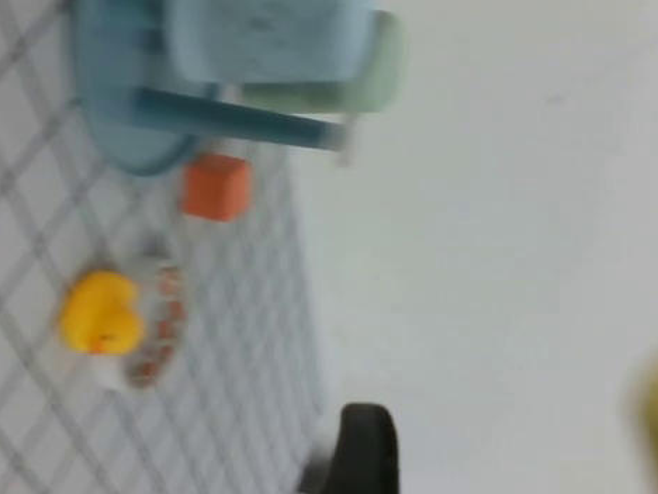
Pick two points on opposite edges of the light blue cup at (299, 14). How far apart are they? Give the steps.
Actual size ≈ 9.7 cm
Edges: (167, 0), (373, 23)
Size in pixels = √((373 − 167)² + (23 − 0)²) = 207 px
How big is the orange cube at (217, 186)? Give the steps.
Actual size ≈ 4.3 cm
Edges: (216, 220), (219, 155)
Size in pixels = √((219 − 216)² + (220 − 155)²) = 65 px
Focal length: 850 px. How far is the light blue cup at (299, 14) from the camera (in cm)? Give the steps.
Depth = focal length × actual size ÷ size in pixels = 850 × 9.7 ÷ 207 = 39.8 cm
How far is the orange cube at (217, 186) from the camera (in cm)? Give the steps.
Depth = focal length × actual size ÷ size in pixels = 850 × 4.3 ÷ 65 = 56.2 cm
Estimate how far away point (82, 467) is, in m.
0.503
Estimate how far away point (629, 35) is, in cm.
58.7
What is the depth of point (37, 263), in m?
0.422
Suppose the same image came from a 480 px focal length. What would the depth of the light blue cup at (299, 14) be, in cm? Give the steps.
Depth = focal length × actual size ÷ size in pixels = 480 × 9.7 ÷ 207 = 22.5 cm
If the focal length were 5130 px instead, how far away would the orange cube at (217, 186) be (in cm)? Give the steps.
Depth = focal length × actual size ÷ size in pixels = 5130 × 4.3 ÷ 65 = 339.4 cm
